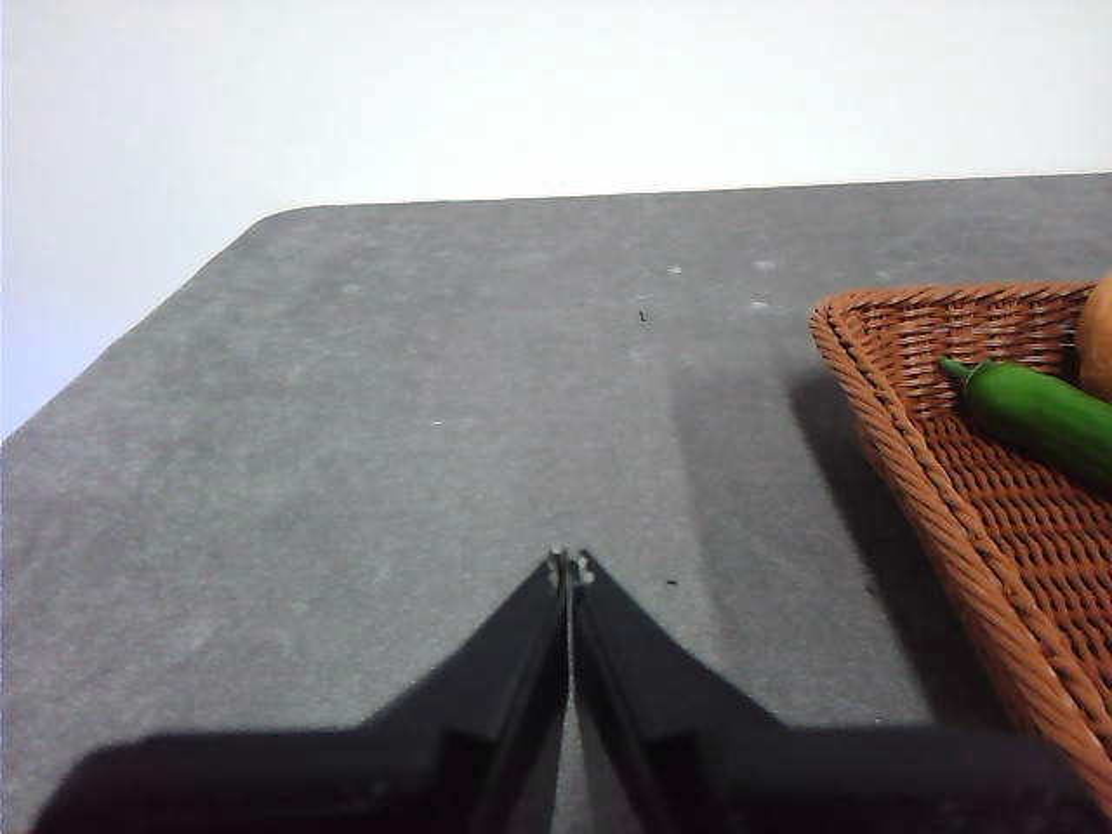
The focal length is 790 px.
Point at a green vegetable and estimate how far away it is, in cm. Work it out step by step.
Pixel: (1029, 409)
Opposite edges: (1016, 446), (1051, 376)
Size in the image = sqrt((1051 - 1016)**2 + (446 - 376)**2) = 78 px
Physical size ~ 3.2 cm
Distance = focal length * physical size / size in the image = 790 * 3.2 / 78 = 32.4 cm
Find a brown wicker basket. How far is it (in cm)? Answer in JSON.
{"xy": [1017, 539], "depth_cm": 29.5}
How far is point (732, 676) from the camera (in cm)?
26.1
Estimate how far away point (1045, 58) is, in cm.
67.0
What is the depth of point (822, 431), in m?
0.38
